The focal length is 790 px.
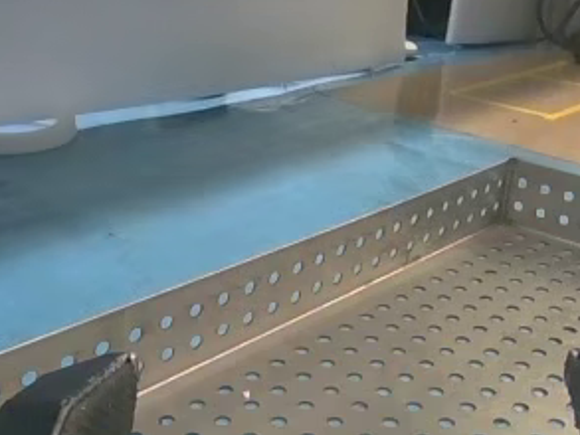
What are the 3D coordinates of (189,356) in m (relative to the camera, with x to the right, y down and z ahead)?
(-0.041, 0.057, 0.308)

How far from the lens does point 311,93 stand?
76.2 cm

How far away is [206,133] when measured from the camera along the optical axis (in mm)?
633

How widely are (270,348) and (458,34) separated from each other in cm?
74.0

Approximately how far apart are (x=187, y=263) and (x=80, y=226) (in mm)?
83

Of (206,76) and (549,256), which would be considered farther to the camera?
(206,76)

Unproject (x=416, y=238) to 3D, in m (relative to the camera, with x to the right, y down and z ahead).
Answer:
(0.067, 0.012, 0.416)

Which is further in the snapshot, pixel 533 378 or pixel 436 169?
pixel 436 169

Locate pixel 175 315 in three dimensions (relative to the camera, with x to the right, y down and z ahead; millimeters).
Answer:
(-45, 39, 301)

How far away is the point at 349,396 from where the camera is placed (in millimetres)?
298

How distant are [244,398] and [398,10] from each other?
25.38 inches

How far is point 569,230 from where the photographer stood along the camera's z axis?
1.495ft

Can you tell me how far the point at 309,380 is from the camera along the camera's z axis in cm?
30.8

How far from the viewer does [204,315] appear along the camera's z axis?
0.312m

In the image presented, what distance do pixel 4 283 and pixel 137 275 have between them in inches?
2.52

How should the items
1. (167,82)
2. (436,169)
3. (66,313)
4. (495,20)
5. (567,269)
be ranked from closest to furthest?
(66,313) → (567,269) → (436,169) → (167,82) → (495,20)

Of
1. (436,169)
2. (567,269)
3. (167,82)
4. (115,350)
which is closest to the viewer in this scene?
(115,350)

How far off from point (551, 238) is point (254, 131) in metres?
0.272

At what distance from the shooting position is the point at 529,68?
90.5cm

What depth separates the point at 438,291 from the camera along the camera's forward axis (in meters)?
0.388

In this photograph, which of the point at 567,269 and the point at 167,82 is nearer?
the point at 567,269

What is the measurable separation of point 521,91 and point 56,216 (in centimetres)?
52.8

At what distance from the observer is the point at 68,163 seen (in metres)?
0.547
